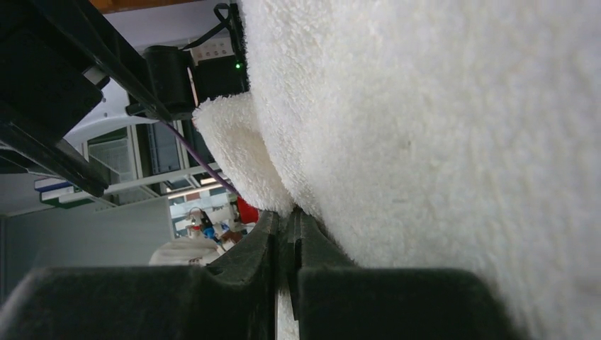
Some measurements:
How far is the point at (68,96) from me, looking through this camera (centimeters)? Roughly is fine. 18 cm
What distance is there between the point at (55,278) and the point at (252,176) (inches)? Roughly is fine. 4 in
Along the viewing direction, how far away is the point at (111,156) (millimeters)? 2320 mm
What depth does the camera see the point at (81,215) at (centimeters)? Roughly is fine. 248 cm
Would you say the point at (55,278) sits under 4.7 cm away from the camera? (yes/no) yes
